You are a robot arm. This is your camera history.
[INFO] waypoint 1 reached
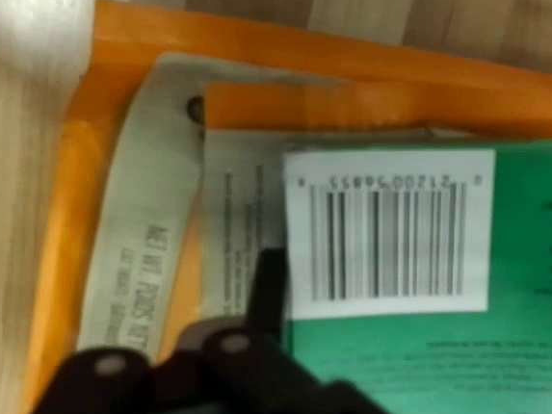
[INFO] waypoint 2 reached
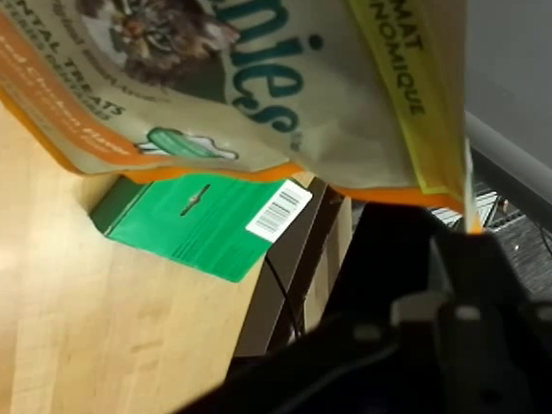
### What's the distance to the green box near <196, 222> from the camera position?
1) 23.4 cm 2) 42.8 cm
2

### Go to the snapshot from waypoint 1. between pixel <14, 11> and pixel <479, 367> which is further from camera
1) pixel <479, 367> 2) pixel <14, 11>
2

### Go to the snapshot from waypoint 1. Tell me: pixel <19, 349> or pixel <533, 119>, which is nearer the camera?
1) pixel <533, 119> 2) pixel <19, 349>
1

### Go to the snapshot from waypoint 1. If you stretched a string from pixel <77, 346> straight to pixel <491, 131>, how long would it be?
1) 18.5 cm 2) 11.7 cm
2

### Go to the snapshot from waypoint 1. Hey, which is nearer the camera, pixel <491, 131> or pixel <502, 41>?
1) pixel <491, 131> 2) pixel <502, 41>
1

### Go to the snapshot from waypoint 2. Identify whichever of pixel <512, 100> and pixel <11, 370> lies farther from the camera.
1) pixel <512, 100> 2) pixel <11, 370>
1

